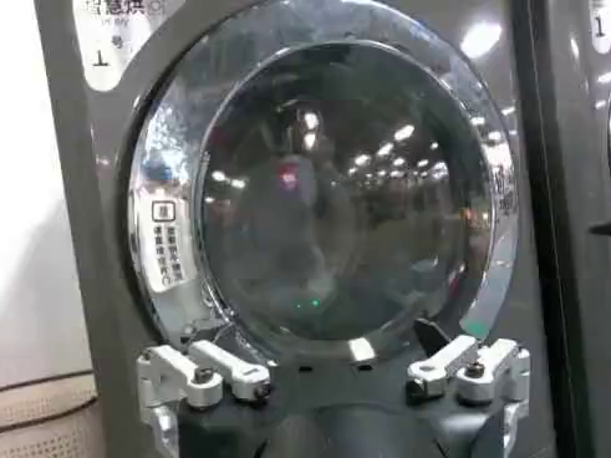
For this image, determine the depth of the door located at x=322, y=199. In cm, please.
approx. 55.8cm
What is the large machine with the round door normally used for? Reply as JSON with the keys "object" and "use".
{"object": "laundry machine", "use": "washing or drying clothes"}
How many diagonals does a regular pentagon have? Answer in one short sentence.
A regular pentagon has five diagonals.
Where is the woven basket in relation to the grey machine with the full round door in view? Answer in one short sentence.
The woven basket is to the left of the machine, near the bottom of the photo.
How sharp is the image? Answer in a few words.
Somewhat soft and blurry.
